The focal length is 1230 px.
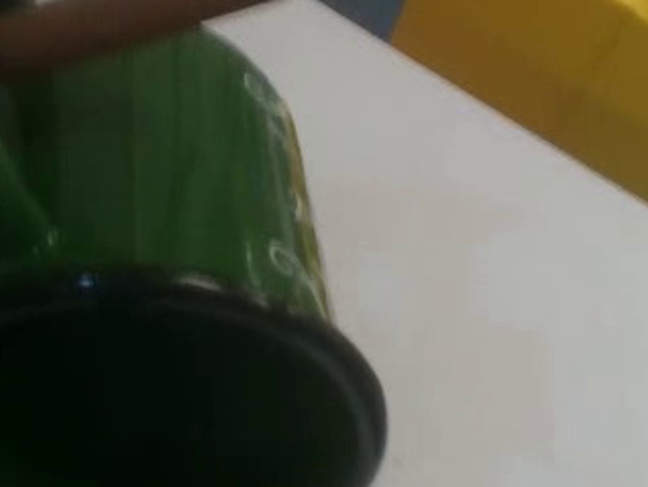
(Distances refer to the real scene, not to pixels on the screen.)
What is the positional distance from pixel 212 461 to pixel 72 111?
0.07m

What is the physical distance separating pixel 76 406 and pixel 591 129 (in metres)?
0.84

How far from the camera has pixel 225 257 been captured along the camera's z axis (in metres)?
0.18

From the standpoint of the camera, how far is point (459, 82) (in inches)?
41.90

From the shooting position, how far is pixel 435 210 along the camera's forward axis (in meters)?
0.57

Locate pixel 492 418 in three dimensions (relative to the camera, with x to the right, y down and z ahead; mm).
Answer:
(68, 71, 507)

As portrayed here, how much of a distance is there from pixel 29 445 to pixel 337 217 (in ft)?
1.09

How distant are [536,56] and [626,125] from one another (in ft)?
0.29

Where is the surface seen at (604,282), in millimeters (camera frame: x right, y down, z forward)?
(124, 18, 570)

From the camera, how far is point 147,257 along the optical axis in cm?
17.5

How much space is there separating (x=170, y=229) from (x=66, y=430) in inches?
2.62

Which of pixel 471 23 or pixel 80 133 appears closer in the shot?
pixel 80 133

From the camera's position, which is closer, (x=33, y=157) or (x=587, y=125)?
(x=33, y=157)

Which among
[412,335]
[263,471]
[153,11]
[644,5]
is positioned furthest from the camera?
[644,5]

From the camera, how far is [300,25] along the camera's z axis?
2.048ft

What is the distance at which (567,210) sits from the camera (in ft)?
1.94

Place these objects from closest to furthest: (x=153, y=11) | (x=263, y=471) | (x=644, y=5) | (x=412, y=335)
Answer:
(x=153, y=11) → (x=263, y=471) → (x=412, y=335) → (x=644, y=5)

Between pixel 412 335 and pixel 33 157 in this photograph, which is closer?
pixel 33 157

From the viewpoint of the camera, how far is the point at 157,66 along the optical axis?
8.11 inches

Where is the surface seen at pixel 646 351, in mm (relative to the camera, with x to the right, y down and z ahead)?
(138, 47, 552)

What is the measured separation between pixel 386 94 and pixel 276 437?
0.40 m

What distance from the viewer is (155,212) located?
0.597 feet

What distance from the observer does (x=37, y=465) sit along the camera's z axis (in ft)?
0.74
